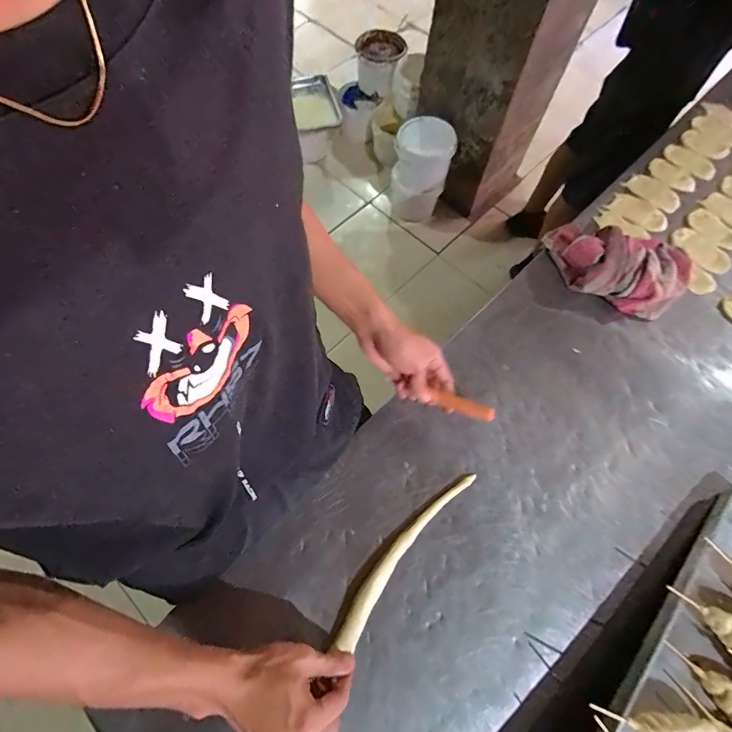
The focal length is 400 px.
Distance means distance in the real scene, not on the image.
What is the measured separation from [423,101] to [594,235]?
51.79 inches

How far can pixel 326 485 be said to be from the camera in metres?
0.512

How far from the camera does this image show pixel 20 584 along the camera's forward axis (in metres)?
0.316

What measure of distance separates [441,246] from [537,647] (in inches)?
61.91

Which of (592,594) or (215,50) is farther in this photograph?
(592,594)

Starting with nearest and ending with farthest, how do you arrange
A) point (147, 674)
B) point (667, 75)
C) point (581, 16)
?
point (147, 674) → point (667, 75) → point (581, 16)

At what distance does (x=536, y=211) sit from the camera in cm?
168.2

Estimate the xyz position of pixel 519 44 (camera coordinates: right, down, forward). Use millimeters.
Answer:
(463, -972, 1223)

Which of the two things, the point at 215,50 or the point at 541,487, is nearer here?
the point at 215,50

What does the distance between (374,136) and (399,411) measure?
5.908 feet

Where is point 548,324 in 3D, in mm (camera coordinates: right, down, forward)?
(281, -64, 625)

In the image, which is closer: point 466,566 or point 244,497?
point 244,497

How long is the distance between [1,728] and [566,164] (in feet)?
8.053

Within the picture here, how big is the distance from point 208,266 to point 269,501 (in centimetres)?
26.5

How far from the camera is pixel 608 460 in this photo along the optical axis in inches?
21.60

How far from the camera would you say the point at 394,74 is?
184.2 cm

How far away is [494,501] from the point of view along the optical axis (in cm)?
51.3

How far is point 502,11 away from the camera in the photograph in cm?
121.7

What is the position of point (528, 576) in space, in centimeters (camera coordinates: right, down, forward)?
(19.4, 25.0, 48.1)

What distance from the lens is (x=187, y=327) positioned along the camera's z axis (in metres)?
0.199

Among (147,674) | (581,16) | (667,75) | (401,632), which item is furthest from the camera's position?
(581,16)

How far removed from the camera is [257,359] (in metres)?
0.272

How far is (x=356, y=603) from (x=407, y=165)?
1535 millimetres
